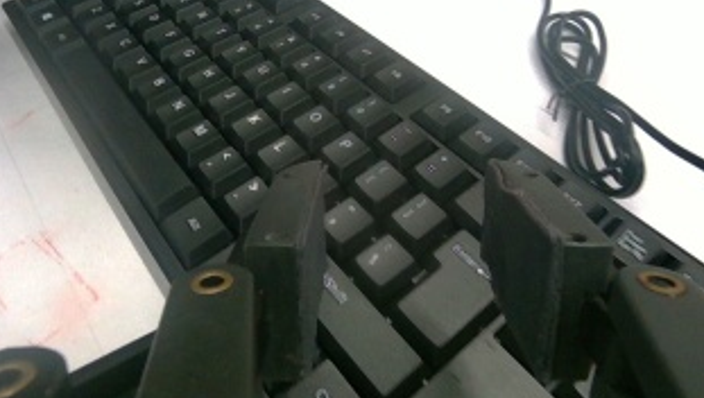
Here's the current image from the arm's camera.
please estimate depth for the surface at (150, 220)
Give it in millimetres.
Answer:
169 millimetres
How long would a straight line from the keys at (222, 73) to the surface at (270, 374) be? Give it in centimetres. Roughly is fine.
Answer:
16 centimetres
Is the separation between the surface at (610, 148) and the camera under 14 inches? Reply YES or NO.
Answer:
YES
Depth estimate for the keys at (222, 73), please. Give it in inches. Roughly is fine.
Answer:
8 inches
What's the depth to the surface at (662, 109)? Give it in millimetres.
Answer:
216 millimetres
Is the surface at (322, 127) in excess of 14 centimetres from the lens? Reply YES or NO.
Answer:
YES
